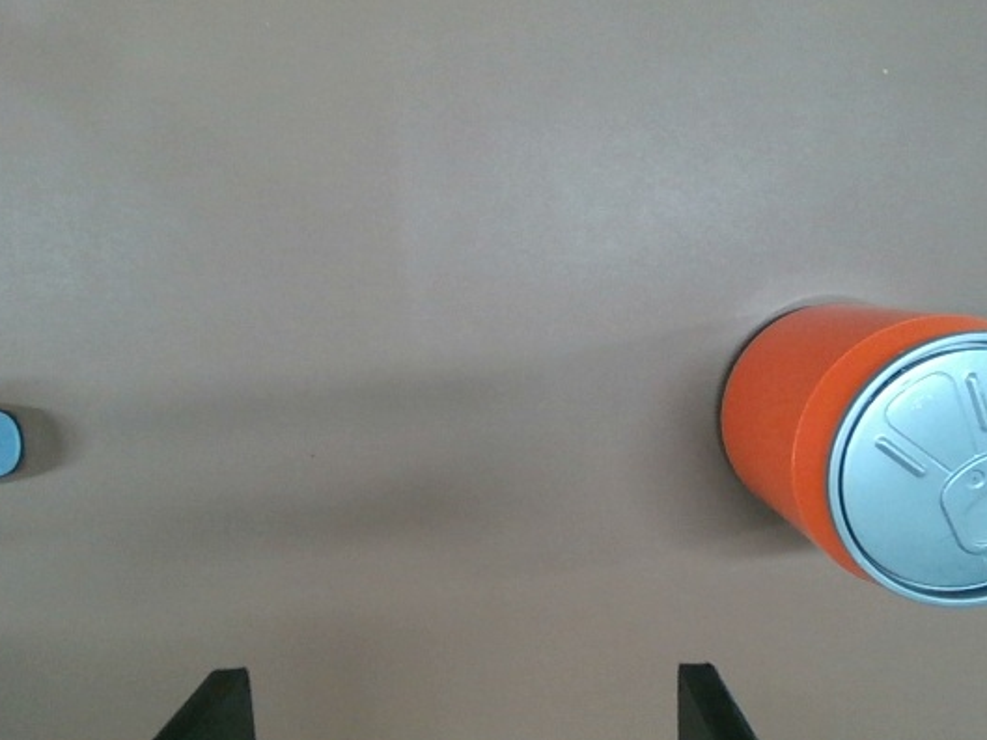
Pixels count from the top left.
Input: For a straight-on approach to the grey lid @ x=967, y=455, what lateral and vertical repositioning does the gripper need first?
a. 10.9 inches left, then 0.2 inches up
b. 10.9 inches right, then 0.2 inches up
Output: b
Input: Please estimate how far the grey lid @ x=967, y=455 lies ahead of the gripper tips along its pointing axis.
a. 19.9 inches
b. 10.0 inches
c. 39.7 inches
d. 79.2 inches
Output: b
